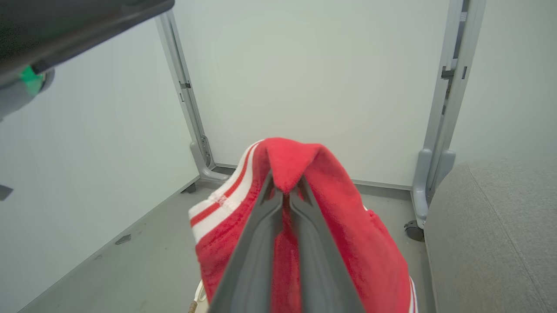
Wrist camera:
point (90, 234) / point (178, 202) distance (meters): 0.380
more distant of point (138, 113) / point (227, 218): point (138, 113)
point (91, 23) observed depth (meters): 0.078
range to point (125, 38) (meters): 0.678
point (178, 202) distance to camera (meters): 1.004
